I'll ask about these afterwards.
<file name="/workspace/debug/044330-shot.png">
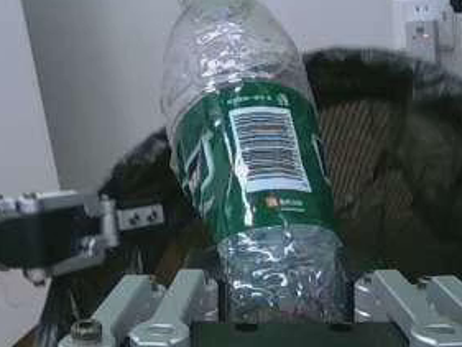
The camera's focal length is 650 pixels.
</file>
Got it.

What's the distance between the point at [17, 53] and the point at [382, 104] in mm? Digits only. 711
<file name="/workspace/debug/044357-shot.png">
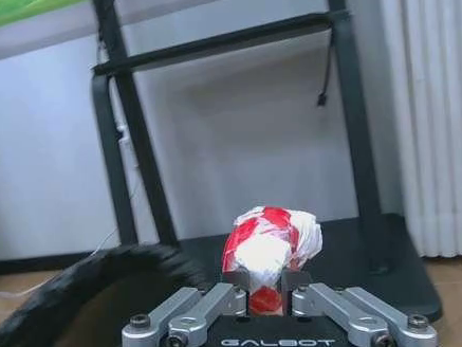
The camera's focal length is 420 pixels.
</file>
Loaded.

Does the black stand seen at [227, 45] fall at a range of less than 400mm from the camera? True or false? false
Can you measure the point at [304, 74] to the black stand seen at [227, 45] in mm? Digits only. 309
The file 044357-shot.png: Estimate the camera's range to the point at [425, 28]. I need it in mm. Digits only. 813
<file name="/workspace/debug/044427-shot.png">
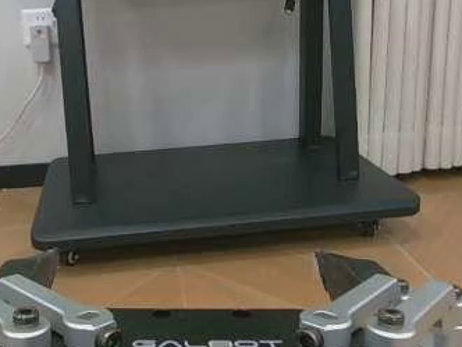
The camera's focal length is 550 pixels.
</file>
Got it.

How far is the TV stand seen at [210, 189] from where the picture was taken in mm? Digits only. 1075
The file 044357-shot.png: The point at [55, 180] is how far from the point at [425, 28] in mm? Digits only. 1105
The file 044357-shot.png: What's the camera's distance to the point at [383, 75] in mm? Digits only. 977
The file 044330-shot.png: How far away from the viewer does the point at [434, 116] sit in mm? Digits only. 280
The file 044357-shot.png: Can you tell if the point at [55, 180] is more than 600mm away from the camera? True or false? true
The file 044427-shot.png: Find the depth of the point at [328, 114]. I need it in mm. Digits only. 1363
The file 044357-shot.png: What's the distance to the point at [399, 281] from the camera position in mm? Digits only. 762
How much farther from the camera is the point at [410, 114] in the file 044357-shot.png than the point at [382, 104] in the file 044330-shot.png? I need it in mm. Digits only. 564
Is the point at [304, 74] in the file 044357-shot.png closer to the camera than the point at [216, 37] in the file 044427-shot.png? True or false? true
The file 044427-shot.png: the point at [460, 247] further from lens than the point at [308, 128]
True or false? false
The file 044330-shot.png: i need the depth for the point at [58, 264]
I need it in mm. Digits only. 336
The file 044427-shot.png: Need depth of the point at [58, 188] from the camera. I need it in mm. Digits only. 1079
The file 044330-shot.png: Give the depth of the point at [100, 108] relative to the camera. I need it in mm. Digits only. 1215
